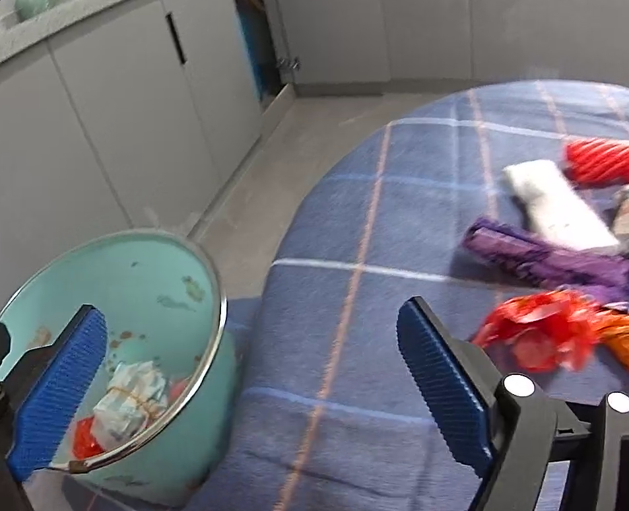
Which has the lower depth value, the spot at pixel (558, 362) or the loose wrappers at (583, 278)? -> the spot at pixel (558, 362)
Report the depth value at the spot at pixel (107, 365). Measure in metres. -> 0.40m
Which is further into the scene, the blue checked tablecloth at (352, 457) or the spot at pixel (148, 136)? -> the spot at pixel (148, 136)
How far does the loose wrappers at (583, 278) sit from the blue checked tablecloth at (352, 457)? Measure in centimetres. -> 17cm
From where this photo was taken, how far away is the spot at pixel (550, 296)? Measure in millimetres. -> 176mm
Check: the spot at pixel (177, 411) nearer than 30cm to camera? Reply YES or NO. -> YES
